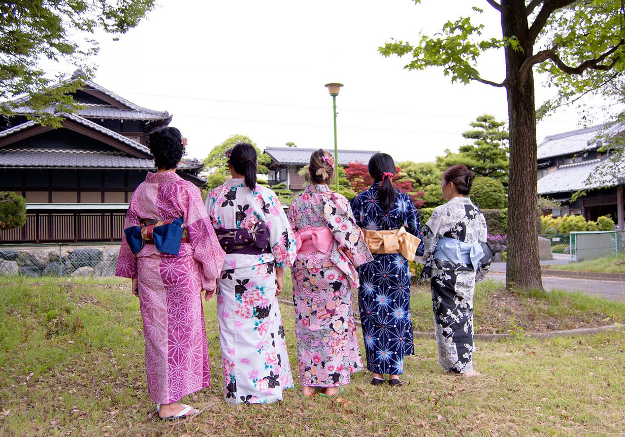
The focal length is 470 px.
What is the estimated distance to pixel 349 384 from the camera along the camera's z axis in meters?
4.23

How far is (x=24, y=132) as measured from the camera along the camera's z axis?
731 inches

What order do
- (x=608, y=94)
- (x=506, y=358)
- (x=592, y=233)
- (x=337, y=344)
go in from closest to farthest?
(x=337, y=344), (x=506, y=358), (x=608, y=94), (x=592, y=233)

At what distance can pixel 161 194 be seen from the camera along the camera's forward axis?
3517mm

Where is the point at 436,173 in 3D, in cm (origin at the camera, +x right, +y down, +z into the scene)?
(789, -283, 2974)

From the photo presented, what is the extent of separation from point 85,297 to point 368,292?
4771mm

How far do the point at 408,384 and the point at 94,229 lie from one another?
17.0 metres

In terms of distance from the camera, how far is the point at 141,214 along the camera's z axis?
3544 millimetres

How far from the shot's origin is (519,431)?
10.5 ft

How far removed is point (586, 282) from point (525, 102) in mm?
7506

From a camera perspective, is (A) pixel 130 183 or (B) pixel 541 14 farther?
(A) pixel 130 183

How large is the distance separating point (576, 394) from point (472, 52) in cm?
521

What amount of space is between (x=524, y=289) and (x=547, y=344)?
1871 millimetres

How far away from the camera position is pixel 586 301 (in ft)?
24.5

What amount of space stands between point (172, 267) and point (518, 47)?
647 cm

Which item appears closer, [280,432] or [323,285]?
[280,432]

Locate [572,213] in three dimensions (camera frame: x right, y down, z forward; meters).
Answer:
(16.62, -0.29, 30.07)

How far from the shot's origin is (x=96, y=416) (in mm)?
3534

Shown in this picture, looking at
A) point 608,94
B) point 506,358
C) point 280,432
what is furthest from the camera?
point 608,94

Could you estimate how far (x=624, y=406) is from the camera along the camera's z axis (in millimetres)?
3628

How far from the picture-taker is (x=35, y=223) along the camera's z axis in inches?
684

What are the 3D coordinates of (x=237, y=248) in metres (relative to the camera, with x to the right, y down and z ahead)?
(-0.61, 0.24, 3.78)

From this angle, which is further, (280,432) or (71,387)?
(71,387)
